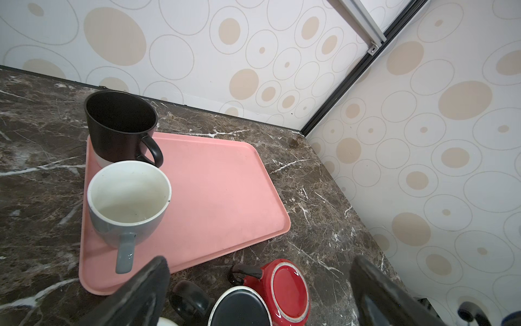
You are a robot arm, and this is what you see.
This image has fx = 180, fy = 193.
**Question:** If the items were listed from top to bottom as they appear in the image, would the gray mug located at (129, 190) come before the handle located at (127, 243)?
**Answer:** Yes

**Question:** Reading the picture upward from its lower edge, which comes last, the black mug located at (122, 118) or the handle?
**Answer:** The black mug

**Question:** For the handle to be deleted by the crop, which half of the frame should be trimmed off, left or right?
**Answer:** Left

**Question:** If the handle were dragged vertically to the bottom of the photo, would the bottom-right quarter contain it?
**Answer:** No

